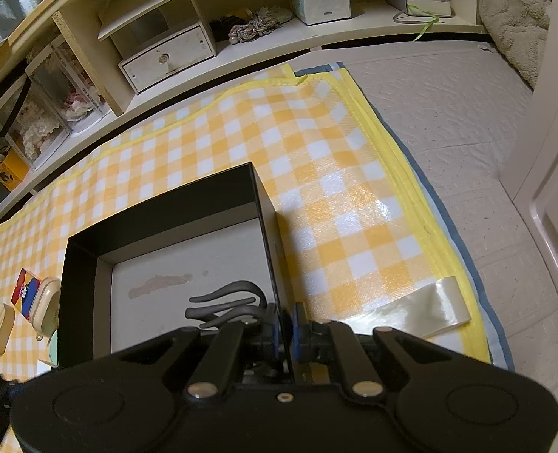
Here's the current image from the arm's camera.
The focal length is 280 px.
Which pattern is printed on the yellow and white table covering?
Checkered
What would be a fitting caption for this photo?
A robot gripper reaches over an open dark container on a covered table.
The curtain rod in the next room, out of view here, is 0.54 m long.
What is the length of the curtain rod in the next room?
0.54 m
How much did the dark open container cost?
Can't tell from the photo.
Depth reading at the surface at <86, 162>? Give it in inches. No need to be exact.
14 in
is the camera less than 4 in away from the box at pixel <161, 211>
No
